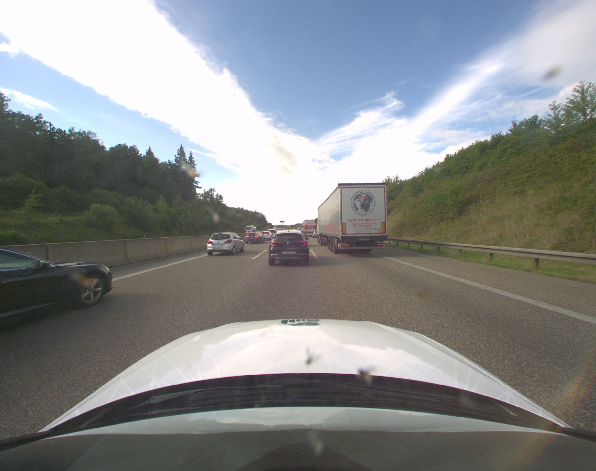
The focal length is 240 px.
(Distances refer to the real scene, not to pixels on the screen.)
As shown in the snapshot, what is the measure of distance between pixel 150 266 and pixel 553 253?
15192 millimetres

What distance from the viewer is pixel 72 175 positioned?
6610cm

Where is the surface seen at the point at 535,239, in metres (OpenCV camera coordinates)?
(12.45, 0.18, 12.53)

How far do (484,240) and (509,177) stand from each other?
10.8 metres

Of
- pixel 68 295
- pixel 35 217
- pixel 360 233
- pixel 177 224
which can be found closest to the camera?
pixel 68 295

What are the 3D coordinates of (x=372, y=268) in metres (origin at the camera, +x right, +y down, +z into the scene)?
(2.91, 1.27, 9.32)

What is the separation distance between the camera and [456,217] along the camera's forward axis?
22192mm

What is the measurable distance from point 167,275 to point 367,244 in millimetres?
9521

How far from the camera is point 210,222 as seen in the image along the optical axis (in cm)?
7826

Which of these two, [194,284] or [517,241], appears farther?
[517,241]

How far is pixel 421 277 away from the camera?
747cm

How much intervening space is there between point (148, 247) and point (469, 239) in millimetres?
20711

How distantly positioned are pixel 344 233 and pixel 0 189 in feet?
159

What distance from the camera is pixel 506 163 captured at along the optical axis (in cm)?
2502

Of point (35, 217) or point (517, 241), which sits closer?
point (517, 241)

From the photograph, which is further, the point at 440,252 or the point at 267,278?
the point at 440,252

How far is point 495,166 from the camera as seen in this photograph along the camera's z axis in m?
28.6

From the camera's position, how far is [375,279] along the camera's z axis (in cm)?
728

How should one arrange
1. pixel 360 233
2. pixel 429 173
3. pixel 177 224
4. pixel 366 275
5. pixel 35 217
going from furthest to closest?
1. pixel 177 224
2. pixel 429 173
3. pixel 35 217
4. pixel 360 233
5. pixel 366 275

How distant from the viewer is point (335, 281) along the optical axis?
6990 millimetres

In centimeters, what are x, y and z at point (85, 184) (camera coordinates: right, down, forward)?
(-5478, -1304, 6032)

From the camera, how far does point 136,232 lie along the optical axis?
141ft

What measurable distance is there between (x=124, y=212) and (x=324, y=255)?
157 feet
